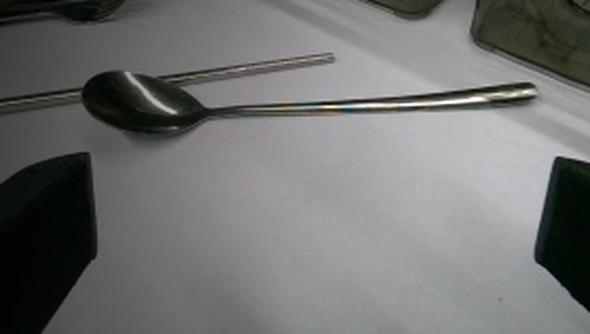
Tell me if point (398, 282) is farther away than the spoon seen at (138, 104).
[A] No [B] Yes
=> [A]
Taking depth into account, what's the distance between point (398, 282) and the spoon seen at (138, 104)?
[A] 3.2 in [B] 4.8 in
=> [B]
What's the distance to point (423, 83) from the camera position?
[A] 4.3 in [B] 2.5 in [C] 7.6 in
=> [C]
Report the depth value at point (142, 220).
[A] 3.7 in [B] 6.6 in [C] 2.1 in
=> [B]
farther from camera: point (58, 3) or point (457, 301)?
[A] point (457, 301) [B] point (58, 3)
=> [B]
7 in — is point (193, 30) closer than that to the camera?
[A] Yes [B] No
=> [B]
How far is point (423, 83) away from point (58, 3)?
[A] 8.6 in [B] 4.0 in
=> [A]
